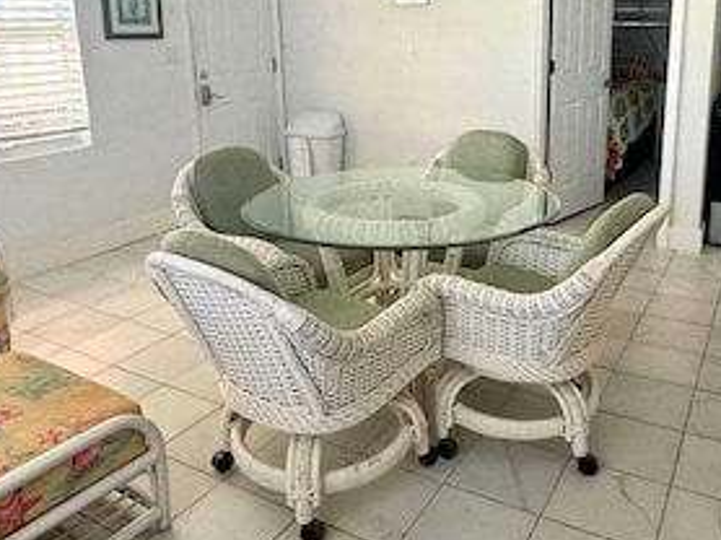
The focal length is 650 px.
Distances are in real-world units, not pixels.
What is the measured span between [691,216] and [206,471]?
3.05m

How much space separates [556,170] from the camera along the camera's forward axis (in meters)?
4.25

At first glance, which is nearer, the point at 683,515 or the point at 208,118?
the point at 683,515

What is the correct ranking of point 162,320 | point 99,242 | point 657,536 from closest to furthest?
point 657,536
point 162,320
point 99,242

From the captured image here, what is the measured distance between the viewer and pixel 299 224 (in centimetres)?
226

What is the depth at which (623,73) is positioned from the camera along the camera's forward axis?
5480 mm

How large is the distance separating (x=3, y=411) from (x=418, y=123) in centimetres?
345

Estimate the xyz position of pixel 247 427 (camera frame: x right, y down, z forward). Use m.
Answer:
(-0.35, 0.49, 2.28)

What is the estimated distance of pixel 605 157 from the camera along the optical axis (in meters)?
4.73

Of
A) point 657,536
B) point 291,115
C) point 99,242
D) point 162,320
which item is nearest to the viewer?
point 657,536

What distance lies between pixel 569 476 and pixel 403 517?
1.76ft

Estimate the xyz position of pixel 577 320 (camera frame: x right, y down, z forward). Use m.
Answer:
(0.61, 0.13, 1.79)

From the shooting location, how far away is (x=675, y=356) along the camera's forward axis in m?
2.65

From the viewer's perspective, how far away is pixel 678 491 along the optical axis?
1.95m

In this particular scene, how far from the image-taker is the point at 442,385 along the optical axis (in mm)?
2132

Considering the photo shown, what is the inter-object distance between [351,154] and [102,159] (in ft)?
5.93

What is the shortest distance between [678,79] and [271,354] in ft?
10.0

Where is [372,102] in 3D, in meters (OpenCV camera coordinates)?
(0.12, -1.29, 4.77)

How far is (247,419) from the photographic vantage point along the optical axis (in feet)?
6.80

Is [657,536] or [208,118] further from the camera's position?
[208,118]

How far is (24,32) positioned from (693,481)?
3.71 m

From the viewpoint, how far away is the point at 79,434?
5.50ft

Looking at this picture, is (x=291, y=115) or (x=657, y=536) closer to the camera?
(x=657, y=536)
